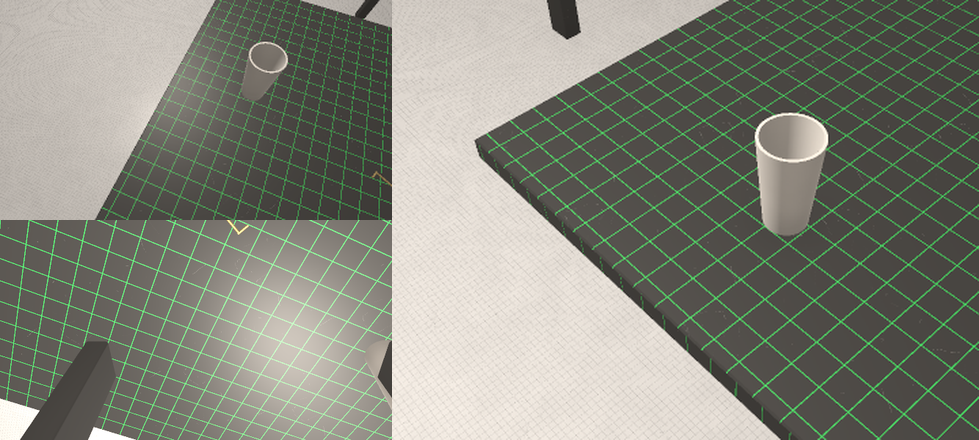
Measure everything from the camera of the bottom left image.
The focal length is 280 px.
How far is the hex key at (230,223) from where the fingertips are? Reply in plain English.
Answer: approx 24.0 cm
